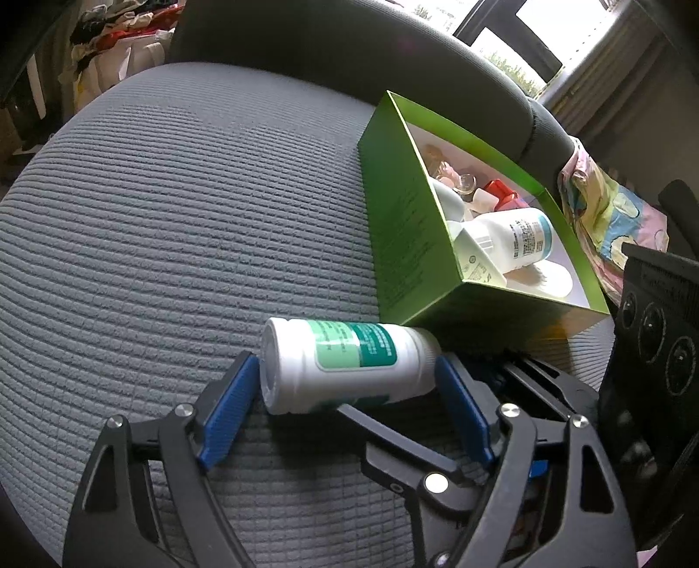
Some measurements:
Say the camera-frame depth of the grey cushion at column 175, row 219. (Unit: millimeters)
131 mm

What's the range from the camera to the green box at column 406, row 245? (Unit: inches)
5.6 in

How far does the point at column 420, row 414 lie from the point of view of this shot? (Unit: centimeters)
13.4 cm

